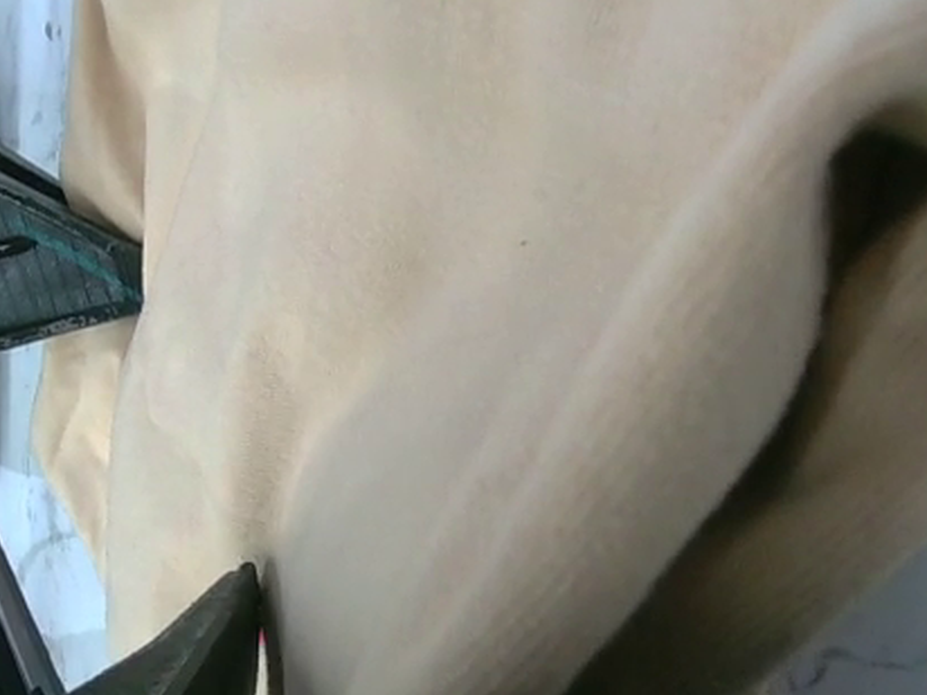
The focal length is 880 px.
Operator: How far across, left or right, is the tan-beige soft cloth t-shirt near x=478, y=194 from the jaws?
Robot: Right by 1.5 centimeters.
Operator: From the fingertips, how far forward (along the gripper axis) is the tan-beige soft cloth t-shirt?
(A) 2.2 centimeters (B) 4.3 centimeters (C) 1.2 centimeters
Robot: A
